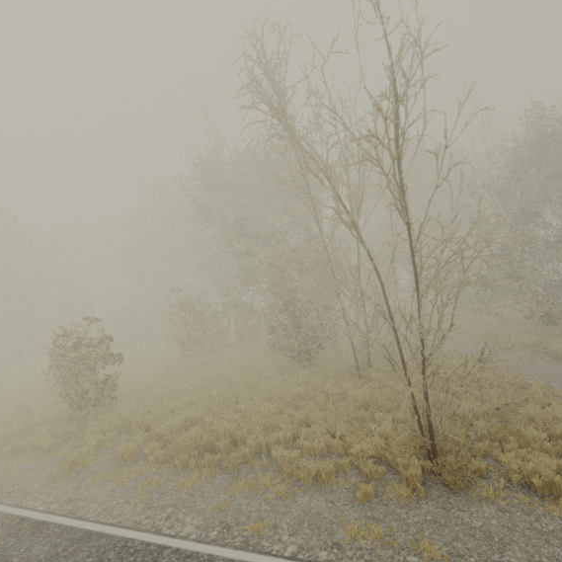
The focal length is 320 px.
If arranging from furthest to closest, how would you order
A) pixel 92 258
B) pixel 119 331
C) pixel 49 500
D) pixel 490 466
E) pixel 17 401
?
1. pixel 92 258
2. pixel 119 331
3. pixel 17 401
4. pixel 49 500
5. pixel 490 466

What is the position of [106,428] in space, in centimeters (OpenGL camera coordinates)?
(-558, -474, -1005)

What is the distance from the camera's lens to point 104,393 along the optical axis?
11073mm

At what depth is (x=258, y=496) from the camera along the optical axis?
6.31 meters

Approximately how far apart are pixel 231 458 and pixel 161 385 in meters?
8.16

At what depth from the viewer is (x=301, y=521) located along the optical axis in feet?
18.0

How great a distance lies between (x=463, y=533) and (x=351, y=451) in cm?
244

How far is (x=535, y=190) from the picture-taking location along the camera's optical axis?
16190 mm

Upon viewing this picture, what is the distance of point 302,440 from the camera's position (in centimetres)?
856

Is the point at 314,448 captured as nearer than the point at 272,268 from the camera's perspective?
Yes

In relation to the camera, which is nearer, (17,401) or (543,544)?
(543,544)

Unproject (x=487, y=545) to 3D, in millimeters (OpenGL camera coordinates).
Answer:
(3123, -4005, -4531)

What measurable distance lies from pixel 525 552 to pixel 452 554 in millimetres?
1022

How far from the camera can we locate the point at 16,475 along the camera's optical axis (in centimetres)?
835

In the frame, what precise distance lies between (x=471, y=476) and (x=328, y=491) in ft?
8.94

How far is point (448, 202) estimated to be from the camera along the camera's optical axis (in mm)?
26373

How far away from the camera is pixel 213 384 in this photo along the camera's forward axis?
15284 mm

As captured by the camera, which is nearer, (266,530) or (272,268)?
(266,530)

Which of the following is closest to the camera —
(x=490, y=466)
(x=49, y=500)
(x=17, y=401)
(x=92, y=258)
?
(x=490, y=466)

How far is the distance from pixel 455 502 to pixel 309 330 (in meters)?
9.94

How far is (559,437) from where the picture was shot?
23.2 ft
